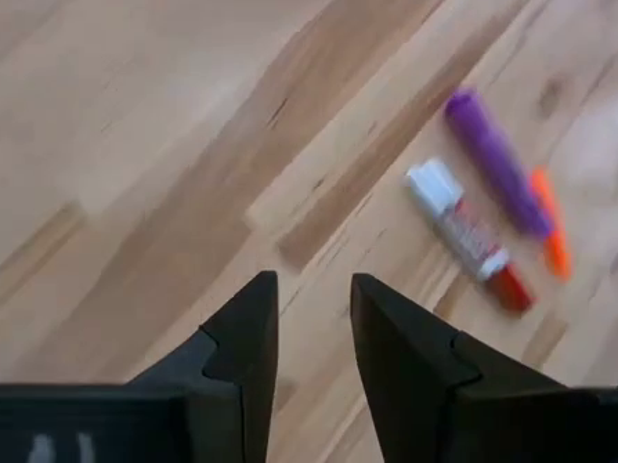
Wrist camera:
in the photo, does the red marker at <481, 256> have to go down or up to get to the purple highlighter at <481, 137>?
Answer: up
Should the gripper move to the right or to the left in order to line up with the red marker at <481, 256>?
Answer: right
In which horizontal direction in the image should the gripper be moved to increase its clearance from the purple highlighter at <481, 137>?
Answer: left
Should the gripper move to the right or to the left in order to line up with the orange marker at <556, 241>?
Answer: right
